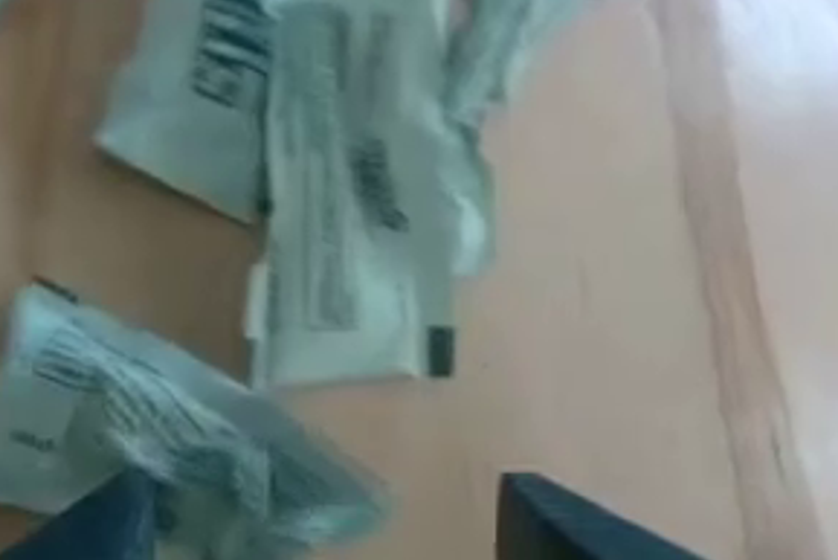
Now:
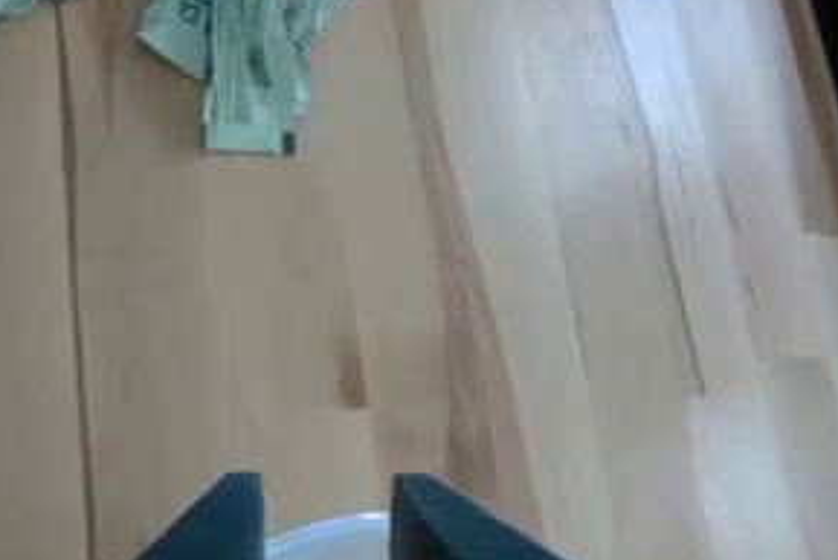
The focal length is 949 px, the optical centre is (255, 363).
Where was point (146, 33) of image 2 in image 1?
[115, 130]
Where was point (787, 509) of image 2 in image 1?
out of view
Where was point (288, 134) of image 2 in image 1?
[439, 333]
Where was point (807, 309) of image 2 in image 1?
out of view
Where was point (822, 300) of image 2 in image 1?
out of view
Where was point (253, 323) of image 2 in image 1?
out of view
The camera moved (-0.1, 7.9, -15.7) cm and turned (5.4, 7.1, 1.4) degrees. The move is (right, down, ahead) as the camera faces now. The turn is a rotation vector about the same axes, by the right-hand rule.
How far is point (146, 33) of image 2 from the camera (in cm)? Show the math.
Same point in image 1: (115, 130)
Lens distortion: small
With the camera's turn undone = (115, 130) rotated by (-5.4, -7.1, -1.4) degrees = (-9, 223)
Disparity in y = 223 - 33 = 190 px
Pixels from centre = 223 - 363 = -140 px
Depth = (focal length * move down - pixels from centre * move ahead) / disparity = (949 * 7.9 - (-140) * (-15.7)) / 190 = (7497.1 - 2198) / 190 = 5299.1 / 190 = 27.9 cm
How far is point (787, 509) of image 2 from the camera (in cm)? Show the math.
Same point in image 1: out of view, so can't triangulate
Estimated depth ~ 34.6 cm
